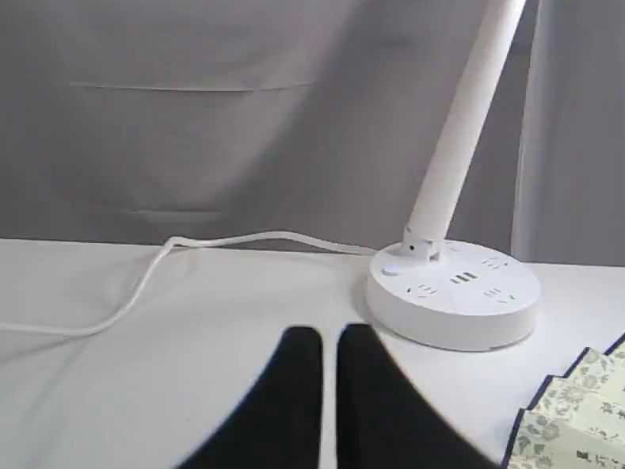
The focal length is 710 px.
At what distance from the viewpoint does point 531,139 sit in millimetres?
1375

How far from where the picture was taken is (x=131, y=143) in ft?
4.87

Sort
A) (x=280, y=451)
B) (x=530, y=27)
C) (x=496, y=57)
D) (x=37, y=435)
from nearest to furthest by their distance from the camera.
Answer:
(x=280, y=451) < (x=37, y=435) < (x=496, y=57) < (x=530, y=27)

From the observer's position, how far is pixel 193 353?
539 millimetres

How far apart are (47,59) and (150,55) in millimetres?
209

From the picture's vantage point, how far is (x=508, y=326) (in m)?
0.56

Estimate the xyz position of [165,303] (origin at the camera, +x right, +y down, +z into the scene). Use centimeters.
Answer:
(-12.4, 5.7, 60.6)

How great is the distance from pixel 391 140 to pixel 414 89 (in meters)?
0.11

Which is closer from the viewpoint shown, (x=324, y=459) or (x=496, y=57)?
(x=324, y=459)

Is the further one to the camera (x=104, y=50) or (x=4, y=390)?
(x=104, y=50)

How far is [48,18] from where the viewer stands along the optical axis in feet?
4.60

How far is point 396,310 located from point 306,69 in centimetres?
90.4

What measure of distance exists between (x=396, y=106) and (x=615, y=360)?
0.91 m

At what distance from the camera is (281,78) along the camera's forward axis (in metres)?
1.40

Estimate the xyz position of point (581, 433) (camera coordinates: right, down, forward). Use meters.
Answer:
(0.167, 0.124, 0.452)

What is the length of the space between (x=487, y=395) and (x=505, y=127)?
3.140ft

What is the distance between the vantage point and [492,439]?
1.518 feet

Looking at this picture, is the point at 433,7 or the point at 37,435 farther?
the point at 433,7

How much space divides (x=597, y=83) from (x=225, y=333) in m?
1.04

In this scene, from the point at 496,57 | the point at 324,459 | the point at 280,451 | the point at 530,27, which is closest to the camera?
the point at 280,451

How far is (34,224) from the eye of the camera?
1556 mm

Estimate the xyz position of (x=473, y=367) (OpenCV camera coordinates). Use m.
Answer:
(0.120, 0.099, 0.537)

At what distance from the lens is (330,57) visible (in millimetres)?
1373
